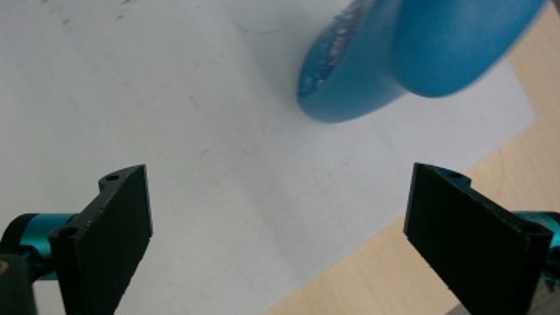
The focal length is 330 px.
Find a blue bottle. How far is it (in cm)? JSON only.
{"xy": [423, 34], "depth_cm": 12.5}
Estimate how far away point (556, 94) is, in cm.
33.6
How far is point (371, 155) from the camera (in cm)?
28.9
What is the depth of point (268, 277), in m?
0.281
